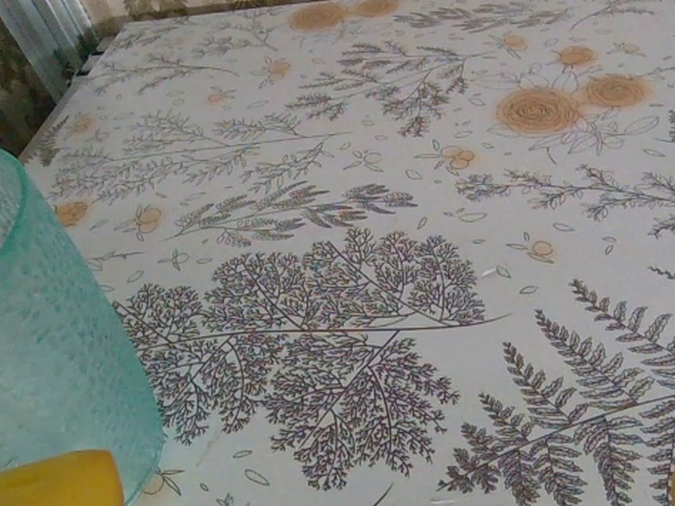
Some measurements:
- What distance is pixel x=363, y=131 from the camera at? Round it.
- approx. 29 cm
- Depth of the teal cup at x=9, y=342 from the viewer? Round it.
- approx. 12 cm
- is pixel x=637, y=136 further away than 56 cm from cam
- no
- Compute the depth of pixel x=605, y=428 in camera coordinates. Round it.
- approx. 16 cm
